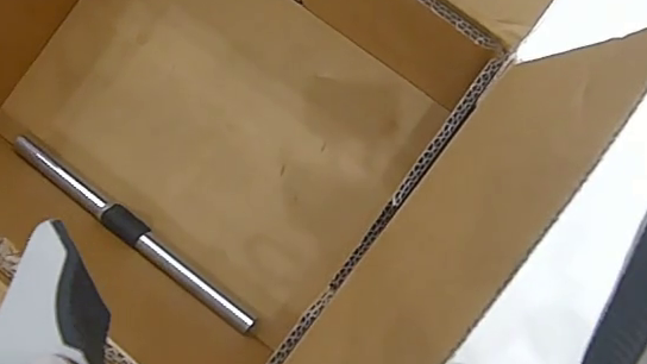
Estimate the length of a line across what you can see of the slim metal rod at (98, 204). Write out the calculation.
Physical size ≈ 21.7 cm
Edge pixels: (15, 139), (254, 325)
Size in the image = √((254 - 15)² + (325 - 139)²) = 303 px
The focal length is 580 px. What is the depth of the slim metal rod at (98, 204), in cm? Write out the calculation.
Distance = focal length · physical size / size in the image = 580 · 21.7 / 303 = 41.5 cm
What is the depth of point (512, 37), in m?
0.262
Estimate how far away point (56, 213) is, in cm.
37.4
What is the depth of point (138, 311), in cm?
33.1
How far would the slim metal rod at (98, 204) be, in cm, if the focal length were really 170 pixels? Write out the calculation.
Distance = focal length · physical size / size in the image = 170 · 21.7 / 303 = 12.2 cm
